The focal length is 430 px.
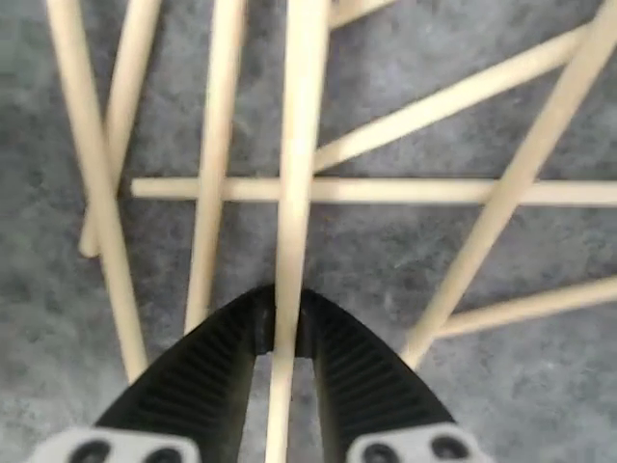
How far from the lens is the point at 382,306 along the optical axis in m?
0.12

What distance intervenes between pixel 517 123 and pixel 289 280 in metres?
0.07

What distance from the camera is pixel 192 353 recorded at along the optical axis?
3.88 inches

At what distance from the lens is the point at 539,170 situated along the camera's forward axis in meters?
0.11

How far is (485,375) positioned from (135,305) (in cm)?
10.7

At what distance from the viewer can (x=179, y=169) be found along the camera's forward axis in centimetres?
10.8

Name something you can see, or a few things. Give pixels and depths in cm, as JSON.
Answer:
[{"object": "single wooden chopstick", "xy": [301, 145], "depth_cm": 9.8}]

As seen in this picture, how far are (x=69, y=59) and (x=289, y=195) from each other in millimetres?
55

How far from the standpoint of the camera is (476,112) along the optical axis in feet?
0.33

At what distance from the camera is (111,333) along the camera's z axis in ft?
0.43

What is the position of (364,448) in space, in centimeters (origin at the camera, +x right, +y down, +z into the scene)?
(0.8, 3.7, 7.5)

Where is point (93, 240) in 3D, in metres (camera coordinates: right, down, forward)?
(-0.059, 0.002, 0.116)

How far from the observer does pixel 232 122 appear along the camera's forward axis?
0.341 ft

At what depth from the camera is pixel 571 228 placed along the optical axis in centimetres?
11.3

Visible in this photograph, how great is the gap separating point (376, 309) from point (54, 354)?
0.327 ft

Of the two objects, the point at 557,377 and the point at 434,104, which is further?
the point at 557,377

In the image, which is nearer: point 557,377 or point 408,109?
point 408,109
